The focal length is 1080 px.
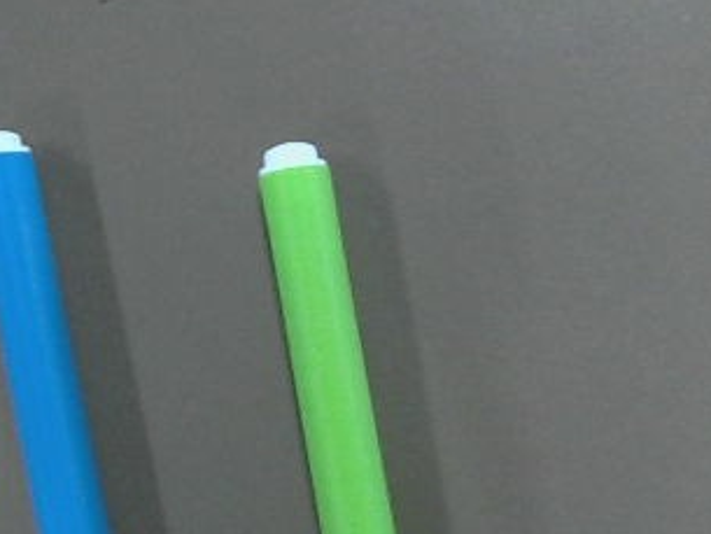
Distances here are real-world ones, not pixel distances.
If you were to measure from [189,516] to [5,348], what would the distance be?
0.055 meters

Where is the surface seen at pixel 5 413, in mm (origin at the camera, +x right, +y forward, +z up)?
(-81, 250, -34)

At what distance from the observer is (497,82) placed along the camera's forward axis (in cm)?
24.2

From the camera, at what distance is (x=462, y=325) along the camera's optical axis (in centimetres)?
24.1

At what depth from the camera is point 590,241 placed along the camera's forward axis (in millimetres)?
239

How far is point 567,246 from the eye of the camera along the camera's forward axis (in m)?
0.240

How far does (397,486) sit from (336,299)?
0.044 meters

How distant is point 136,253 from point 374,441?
6.9 cm

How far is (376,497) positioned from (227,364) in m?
0.045

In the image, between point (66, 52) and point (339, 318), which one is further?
point (66, 52)

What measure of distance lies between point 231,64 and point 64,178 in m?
0.048

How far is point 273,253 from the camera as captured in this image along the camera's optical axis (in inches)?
9.27

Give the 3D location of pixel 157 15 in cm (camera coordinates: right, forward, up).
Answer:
(-4.7, 25.0, 6.0)

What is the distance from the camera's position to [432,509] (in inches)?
9.44

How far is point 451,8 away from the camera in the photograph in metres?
0.244

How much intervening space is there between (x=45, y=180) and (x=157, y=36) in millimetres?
43

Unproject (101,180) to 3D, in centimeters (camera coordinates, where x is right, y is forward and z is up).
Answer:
(-5.9, 24.9, 2.0)

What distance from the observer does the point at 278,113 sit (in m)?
0.246

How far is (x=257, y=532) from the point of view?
9.51 inches
